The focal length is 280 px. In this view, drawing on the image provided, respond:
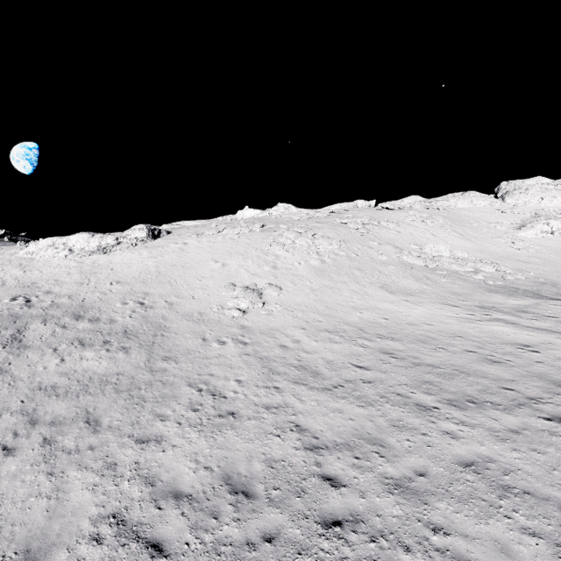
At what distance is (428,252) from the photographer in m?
29.5

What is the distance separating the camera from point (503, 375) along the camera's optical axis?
37.7 feet

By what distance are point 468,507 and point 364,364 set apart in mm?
6448

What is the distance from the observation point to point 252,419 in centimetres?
939

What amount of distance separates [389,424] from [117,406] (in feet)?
31.0

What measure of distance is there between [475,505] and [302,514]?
397cm

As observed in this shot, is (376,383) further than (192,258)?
No

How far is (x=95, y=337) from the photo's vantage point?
15.0 meters

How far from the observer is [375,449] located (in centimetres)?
812

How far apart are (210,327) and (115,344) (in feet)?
16.0

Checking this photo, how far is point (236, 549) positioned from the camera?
569 centimetres

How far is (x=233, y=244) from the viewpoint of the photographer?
30828 millimetres

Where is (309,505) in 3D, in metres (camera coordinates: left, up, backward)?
(-0.68, -5.24, -6.54)

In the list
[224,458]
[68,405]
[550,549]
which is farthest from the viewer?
[68,405]

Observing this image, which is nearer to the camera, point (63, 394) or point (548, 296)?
point (63, 394)

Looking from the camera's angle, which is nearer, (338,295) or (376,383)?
(376,383)

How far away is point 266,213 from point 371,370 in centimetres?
3934

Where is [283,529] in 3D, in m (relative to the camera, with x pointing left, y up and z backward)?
(-0.07, -5.36, -6.03)

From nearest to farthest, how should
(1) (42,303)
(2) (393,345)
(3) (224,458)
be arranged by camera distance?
(3) (224,458) < (2) (393,345) < (1) (42,303)

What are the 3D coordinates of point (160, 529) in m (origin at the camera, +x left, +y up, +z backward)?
(2.60, -5.42, -6.10)

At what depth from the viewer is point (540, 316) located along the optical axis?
17.3 meters

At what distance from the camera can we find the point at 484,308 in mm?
18969

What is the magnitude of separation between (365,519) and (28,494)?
26.6ft
